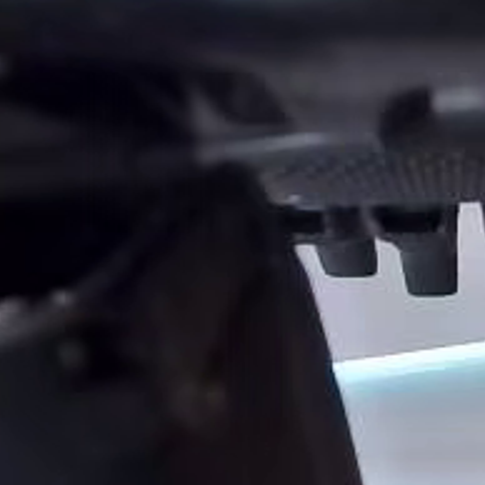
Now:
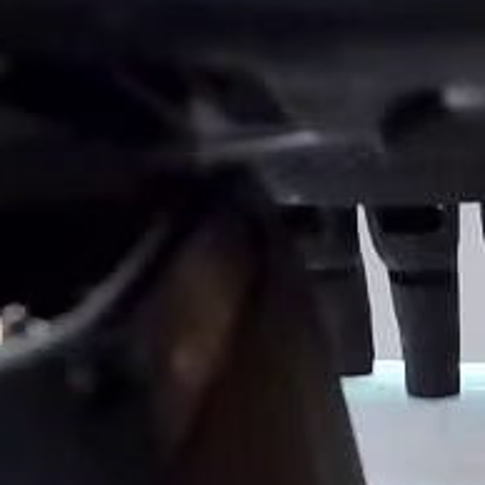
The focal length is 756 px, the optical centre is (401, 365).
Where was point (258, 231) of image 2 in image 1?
on the gripper
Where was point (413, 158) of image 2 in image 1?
on the gripper
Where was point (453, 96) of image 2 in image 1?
on the gripper
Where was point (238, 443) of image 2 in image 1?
on the gripper
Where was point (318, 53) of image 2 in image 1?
on the gripper
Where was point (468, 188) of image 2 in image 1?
on the gripper
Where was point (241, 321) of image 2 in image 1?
on the gripper
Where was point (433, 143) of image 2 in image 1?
on the gripper
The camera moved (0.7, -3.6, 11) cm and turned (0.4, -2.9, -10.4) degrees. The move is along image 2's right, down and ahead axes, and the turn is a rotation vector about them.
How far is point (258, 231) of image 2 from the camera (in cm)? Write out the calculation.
Match in image 1: it moves with the camera, so can't triangulate
Estimated depth: about 6.4 cm
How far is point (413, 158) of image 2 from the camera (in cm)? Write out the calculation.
Match in image 1: it moves with the camera, so can't triangulate
Estimated depth: about 8.2 cm
